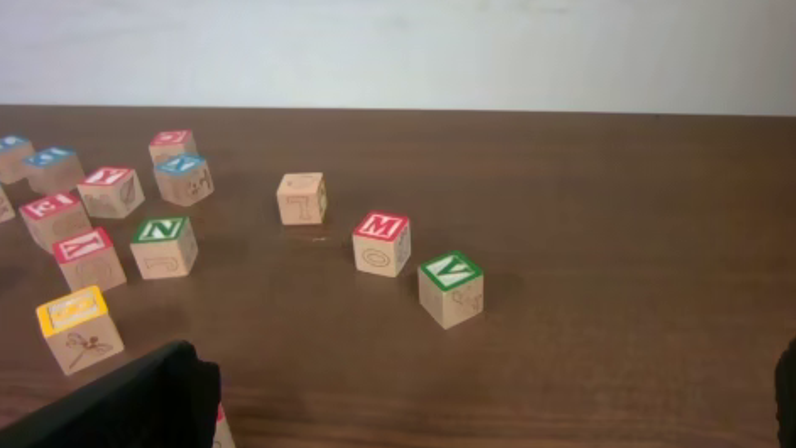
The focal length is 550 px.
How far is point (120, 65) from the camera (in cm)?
60.8
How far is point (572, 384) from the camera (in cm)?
30.0
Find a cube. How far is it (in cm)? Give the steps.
Location: (78, 328)
Opposite edges: (64, 296), (93, 364)
Size in pixels = √((93 − 64)² + (364 − 296)²) = 74 px
Real size ≈ 4.2 cm
Distance from the camera = focal length × real size ÷ size in pixels = 550 × 4.2 ÷ 74 = 31.2 cm
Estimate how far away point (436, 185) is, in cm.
48.2
